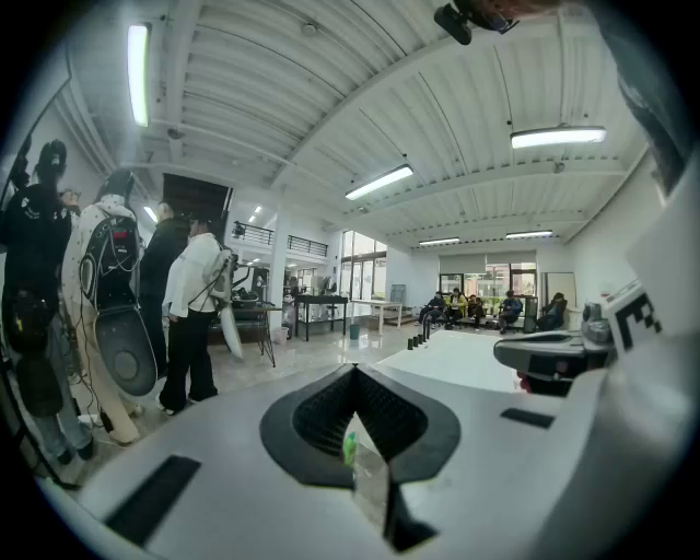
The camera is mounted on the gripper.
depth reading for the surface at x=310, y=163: 2.22 m
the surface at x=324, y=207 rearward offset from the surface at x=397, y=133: 1.93 m
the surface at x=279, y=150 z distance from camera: 1.89 m
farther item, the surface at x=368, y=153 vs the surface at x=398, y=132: The surface at x=368, y=153
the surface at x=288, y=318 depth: 3.22 m
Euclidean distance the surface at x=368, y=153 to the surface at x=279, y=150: 1.27 m
